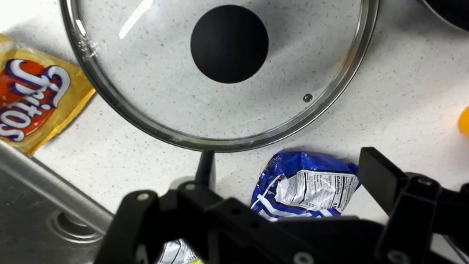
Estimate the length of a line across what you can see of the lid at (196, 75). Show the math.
Actual span: about 26.8 cm
Edges: (87, 75), (352, 75)
Span in pixels = 352 - 87 = 265 px
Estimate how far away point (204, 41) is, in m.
0.194
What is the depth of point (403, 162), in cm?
37.1
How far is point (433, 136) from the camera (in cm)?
34.9
